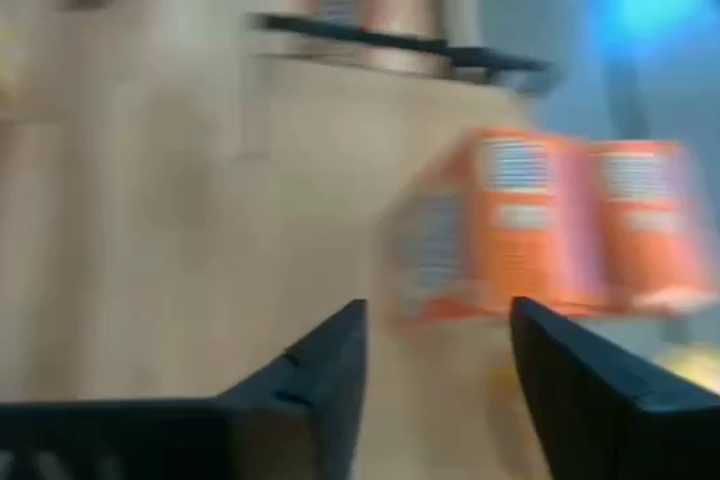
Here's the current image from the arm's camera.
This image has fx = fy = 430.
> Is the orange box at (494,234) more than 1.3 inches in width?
yes
